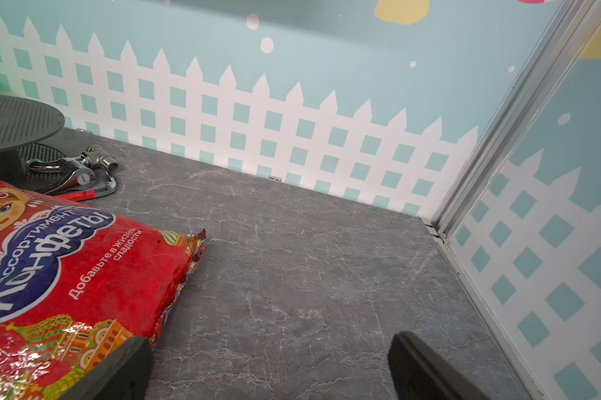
the red bag at 42,279 distance from fingertips = 173 mm
